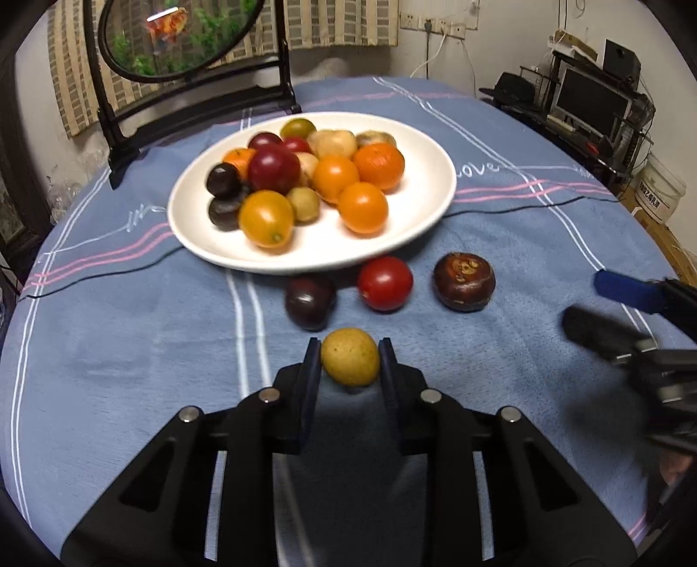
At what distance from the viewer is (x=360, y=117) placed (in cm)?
28.4

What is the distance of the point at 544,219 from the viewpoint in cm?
20.9

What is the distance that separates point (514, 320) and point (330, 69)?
1136 millimetres

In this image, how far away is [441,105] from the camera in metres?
0.391

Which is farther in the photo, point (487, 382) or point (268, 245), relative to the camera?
point (268, 245)

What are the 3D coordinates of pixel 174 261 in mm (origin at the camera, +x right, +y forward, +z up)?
(-137, 178, 12)

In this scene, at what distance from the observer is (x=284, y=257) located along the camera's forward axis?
0.588ft

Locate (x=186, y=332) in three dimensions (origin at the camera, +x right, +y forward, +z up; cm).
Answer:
(-10.6, 15.0, -3.7)

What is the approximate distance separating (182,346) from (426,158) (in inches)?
10.24

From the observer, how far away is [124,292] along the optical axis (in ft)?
0.548

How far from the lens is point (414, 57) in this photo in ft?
2.810

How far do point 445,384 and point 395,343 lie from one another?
37 millimetres

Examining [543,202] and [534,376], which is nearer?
[534,376]

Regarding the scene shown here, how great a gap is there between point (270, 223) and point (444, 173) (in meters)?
0.149

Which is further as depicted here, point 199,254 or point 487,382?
point 199,254

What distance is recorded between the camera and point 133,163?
1.146ft

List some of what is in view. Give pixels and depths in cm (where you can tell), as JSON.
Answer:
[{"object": "yellow fruit", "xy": [350, 356], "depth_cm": 10.6}, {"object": "plate", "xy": [418, 218]}, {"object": "worktop", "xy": [131, 332], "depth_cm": 14.6}]

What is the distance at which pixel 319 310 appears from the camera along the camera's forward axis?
14.3 centimetres
